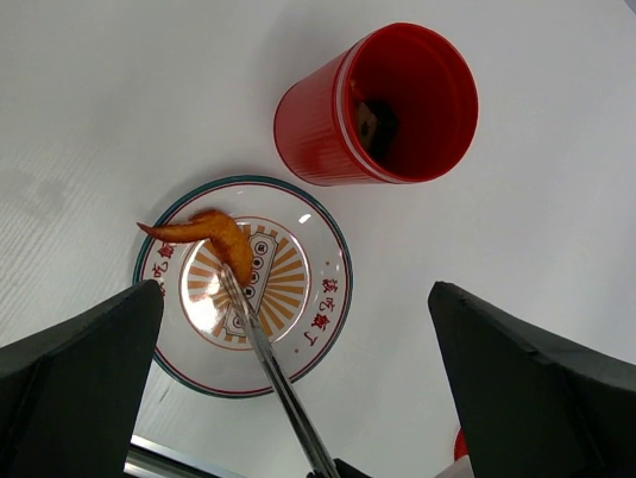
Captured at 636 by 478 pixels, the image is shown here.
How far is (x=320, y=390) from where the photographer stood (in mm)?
469

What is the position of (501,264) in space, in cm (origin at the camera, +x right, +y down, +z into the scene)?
(21.2, 3.0, 54.3)

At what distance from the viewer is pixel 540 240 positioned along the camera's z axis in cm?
56.3

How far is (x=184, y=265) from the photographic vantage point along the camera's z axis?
1.310 feet

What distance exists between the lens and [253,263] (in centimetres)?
42.7

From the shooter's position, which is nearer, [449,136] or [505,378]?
[505,378]

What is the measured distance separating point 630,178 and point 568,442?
26.06 inches

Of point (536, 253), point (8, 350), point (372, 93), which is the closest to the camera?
point (8, 350)

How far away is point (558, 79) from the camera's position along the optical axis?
21.87 inches

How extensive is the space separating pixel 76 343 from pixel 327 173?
11.65 inches

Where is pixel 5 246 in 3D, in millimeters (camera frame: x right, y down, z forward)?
(-248, 6, 357)

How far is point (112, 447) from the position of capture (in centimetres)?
10.9

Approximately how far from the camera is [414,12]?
0.478 metres

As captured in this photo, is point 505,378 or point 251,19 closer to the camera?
point 505,378

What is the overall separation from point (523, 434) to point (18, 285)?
1.279 feet

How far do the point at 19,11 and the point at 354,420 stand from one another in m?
0.477

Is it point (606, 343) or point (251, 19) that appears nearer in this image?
point (251, 19)

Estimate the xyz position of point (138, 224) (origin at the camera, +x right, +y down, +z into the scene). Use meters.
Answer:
(-0.152, -0.013, 0.388)

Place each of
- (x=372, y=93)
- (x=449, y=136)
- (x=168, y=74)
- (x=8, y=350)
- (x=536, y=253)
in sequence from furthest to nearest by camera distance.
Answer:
(x=536, y=253) → (x=372, y=93) → (x=168, y=74) → (x=449, y=136) → (x=8, y=350)

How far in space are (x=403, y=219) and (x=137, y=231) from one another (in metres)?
0.264

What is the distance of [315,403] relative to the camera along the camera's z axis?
0.468 metres

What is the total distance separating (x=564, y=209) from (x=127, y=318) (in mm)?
578

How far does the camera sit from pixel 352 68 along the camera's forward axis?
0.294 m
